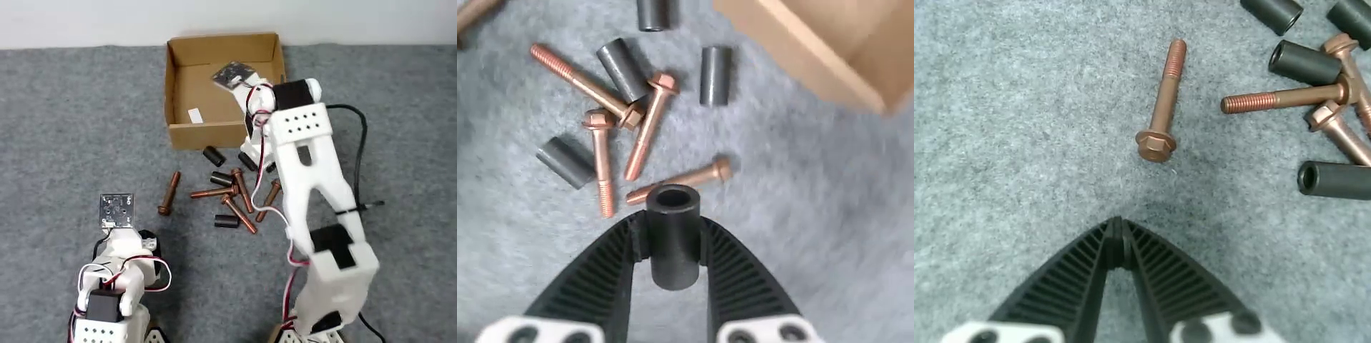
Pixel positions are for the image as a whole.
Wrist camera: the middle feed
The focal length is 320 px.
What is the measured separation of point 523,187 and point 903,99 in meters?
0.231

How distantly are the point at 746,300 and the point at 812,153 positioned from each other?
0.539 feet

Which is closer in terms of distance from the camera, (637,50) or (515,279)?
(637,50)

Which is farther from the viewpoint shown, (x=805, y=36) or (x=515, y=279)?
(x=515, y=279)

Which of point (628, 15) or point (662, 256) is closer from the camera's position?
point (662, 256)

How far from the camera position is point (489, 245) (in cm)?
23.6

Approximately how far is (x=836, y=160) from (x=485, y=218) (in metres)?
0.252

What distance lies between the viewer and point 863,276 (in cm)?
26.3

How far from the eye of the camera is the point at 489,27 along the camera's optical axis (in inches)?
7.47

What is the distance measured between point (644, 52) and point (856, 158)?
6.40 inches

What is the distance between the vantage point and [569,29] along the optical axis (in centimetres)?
19.3

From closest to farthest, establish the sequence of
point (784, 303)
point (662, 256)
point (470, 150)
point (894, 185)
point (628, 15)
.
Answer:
point (784, 303) → point (662, 256) → point (628, 15) → point (470, 150) → point (894, 185)

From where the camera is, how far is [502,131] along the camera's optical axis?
210mm

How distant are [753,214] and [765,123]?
0.068 meters

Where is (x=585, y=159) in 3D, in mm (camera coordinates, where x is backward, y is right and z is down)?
(-219, -73, -8)

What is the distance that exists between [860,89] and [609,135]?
0.148 meters

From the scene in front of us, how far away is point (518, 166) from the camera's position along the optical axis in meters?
0.218

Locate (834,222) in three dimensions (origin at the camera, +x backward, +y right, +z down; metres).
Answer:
(-0.246, 0.108, 0.038)

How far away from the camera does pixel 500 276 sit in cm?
24.4

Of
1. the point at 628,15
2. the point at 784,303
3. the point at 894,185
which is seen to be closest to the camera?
the point at 784,303

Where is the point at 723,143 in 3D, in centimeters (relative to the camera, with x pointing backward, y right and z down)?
(-22.1, 2.1, -1.9)

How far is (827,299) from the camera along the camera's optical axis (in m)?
0.268

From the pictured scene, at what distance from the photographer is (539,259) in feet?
0.793
